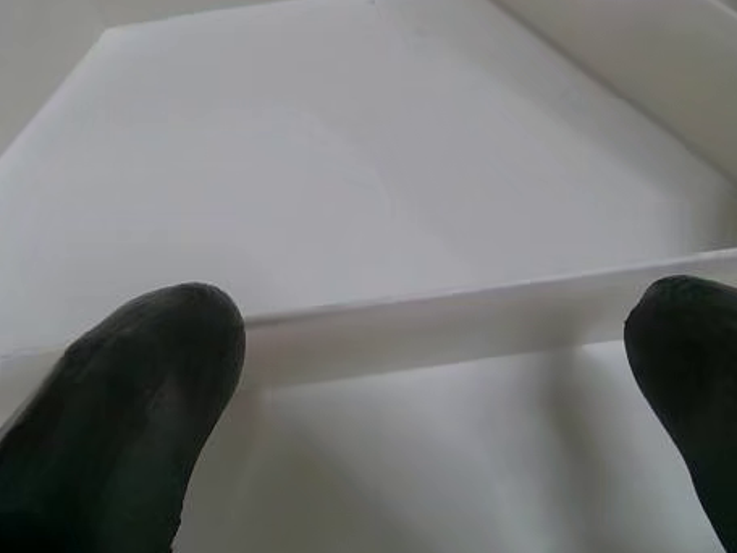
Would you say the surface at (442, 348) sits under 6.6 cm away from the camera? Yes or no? no
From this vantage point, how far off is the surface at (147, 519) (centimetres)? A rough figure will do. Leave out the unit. 7
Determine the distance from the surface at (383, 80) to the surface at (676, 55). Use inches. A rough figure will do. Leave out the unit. 3
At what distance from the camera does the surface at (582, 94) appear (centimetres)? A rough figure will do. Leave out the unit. 18
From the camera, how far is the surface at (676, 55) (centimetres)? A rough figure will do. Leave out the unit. 16
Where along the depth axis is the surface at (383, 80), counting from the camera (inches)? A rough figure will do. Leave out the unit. 7
